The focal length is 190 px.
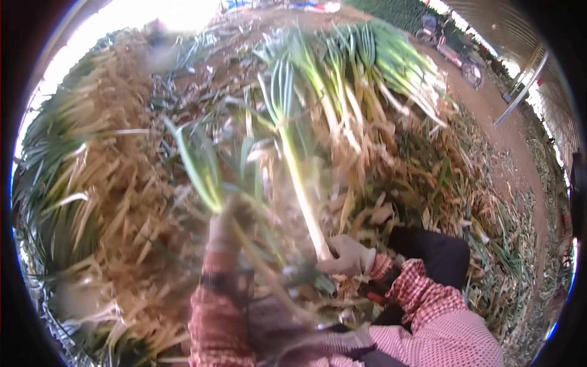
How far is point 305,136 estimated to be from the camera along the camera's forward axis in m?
0.57

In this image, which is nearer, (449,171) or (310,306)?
(310,306)

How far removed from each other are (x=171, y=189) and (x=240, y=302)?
32.13 inches

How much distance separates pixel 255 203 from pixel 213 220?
1.310 ft

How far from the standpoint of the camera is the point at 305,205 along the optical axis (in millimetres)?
376

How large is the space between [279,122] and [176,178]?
2.459 feet

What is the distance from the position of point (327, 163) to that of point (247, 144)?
27.3 centimetres

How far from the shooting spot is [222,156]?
2.880ft

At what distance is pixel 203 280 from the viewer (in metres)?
0.28

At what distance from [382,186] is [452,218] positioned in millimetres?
410

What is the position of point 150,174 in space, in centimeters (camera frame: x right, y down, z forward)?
(-81.7, -11.6, 78.4)

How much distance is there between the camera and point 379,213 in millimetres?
719

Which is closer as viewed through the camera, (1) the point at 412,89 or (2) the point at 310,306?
(2) the point at 310,306

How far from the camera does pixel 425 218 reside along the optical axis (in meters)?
0.70

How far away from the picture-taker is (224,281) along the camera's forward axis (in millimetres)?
285

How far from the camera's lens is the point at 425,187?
79.4cm

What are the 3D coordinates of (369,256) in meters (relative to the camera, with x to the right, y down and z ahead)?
(0.129, 0.115, 0.321)

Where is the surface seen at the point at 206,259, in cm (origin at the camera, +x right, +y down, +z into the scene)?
(-16.9, 11.6, 29.7)

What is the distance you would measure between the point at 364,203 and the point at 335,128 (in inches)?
15.65

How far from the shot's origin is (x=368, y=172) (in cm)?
53.1
